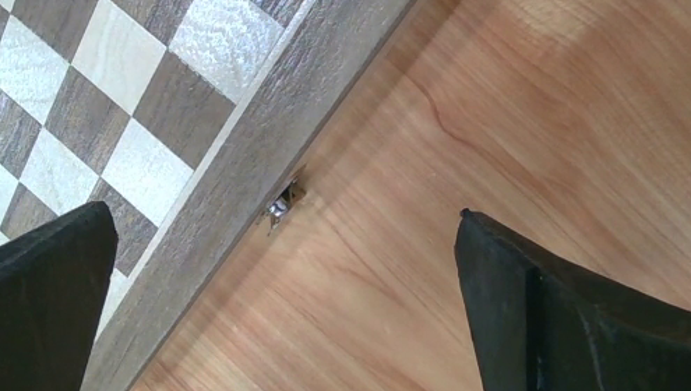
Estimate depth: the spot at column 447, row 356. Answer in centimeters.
22.9 centimeters or so.
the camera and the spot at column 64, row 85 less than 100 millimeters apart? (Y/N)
N
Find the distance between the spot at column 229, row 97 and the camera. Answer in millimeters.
188 millimeters from the camera.
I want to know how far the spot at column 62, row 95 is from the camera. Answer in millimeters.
The depth is 210 millimeters.
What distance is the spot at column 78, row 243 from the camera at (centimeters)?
Approximately 12.3 centimeters.
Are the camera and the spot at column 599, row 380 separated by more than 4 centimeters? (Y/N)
Y
